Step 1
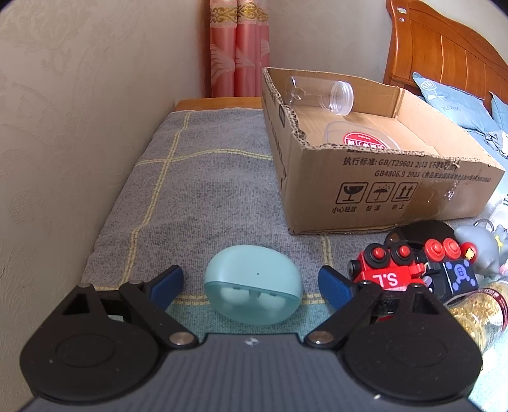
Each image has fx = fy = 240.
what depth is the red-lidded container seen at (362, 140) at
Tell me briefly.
The camera is 7.1 inches from the red-lidded container seen at (362, 140).

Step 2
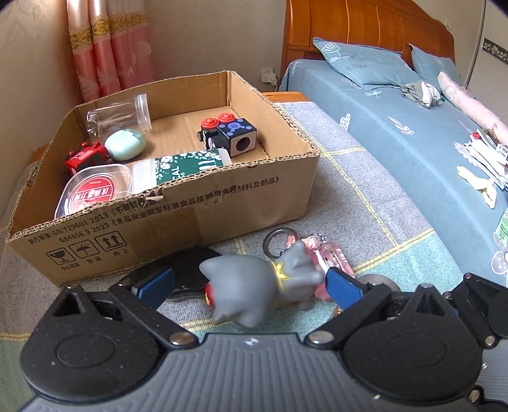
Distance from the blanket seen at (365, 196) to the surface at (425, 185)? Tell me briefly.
Just about 17.0 inches.

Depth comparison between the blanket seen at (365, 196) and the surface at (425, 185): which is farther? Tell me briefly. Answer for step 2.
It would be the surface at (425, 185).

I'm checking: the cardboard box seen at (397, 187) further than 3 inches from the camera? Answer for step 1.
Yes.

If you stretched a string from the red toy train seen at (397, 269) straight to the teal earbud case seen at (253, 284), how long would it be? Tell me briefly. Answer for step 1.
About 3.6 inches apart.

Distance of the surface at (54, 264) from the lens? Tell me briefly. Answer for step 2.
Estimated at 5.4 inches.

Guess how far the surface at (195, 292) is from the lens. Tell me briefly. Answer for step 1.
The camera is 5.7 inches from the surface at (195, 292).

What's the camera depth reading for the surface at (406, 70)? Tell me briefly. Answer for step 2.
Looks like 38.7 inches.

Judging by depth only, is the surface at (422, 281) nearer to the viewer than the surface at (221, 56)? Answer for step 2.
Yes.

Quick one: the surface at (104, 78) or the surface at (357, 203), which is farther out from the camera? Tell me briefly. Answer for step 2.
The more distant is the surface at (104, 78).

